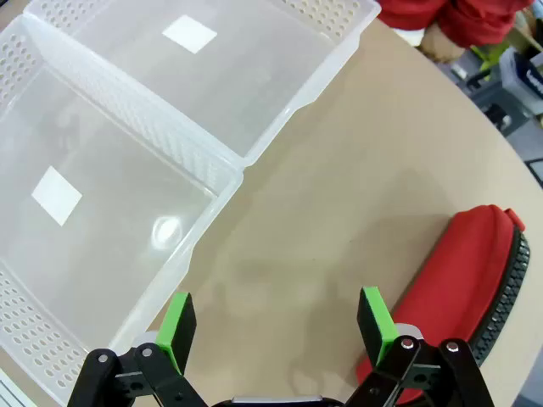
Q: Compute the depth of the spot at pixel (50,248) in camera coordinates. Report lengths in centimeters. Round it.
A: 23 cm
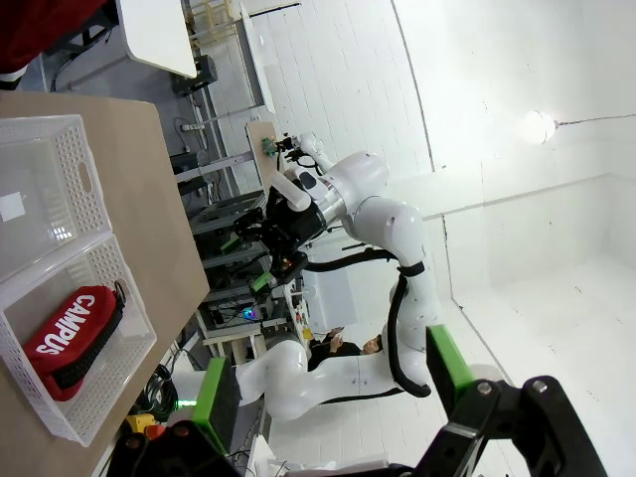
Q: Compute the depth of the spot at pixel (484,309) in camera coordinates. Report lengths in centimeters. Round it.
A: 458 cm
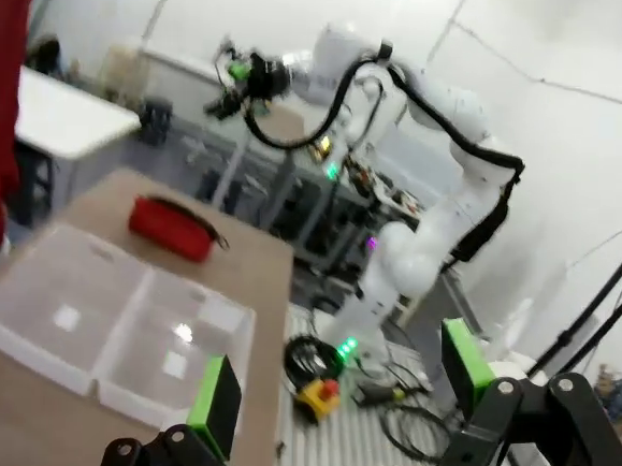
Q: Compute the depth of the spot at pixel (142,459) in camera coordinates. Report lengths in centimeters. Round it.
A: 9 cm
